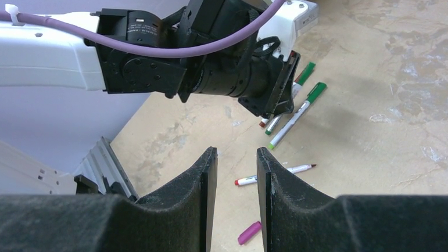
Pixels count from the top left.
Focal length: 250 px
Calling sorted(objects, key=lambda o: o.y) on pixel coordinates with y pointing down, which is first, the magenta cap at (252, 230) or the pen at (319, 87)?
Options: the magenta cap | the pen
the pen
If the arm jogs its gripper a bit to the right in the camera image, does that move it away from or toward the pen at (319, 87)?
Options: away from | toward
toward
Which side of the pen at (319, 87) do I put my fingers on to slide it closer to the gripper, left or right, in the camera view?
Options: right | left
right
